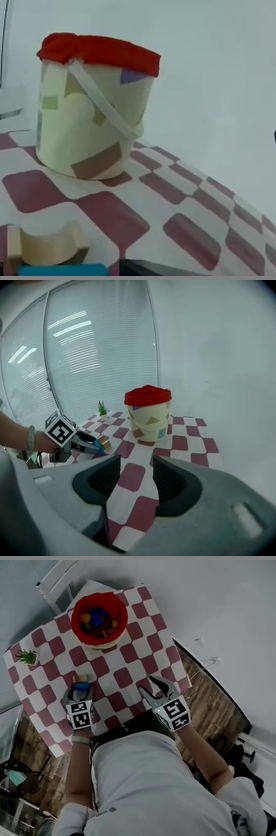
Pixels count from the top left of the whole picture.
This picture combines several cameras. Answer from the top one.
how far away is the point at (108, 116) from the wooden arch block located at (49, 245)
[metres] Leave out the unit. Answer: 0.165
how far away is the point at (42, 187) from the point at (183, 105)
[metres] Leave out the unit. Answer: 0.744
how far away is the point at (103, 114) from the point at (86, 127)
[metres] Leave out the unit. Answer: 0.028
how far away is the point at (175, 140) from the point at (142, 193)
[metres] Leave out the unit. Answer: 0.620
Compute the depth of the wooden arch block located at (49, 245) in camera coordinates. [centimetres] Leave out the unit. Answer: 9.7
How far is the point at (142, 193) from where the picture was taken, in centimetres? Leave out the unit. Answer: 25.7
